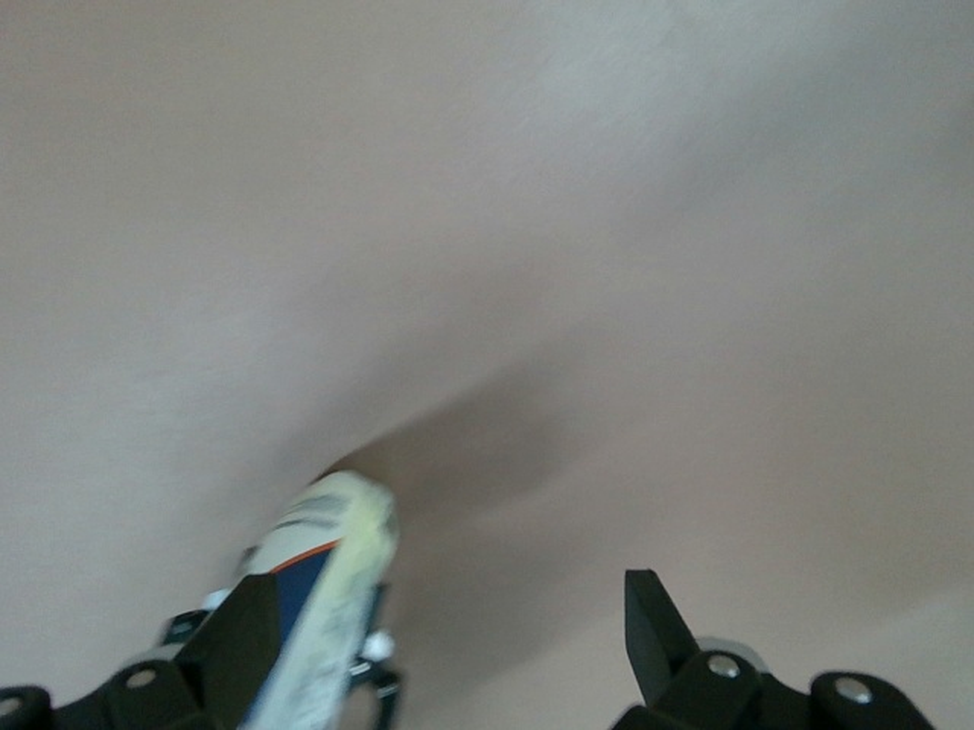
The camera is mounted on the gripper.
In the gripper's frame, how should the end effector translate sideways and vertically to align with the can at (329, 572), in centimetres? Left 6.8 centimetres, then down 5.7 centimetres.
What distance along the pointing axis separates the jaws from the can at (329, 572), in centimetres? 12.3 centimetres.
